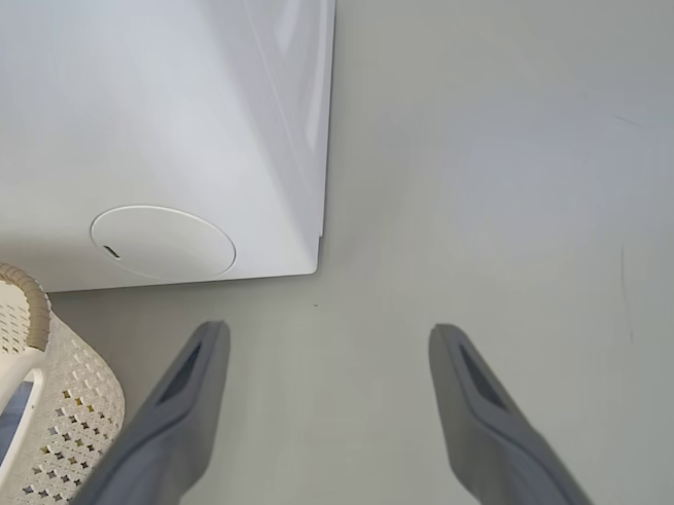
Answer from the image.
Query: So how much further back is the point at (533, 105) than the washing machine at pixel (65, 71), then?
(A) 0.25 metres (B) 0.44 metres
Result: A
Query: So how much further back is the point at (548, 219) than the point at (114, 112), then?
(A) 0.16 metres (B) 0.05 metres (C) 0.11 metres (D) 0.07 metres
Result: A
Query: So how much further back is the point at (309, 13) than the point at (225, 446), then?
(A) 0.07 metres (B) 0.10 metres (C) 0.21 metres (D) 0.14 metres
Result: A
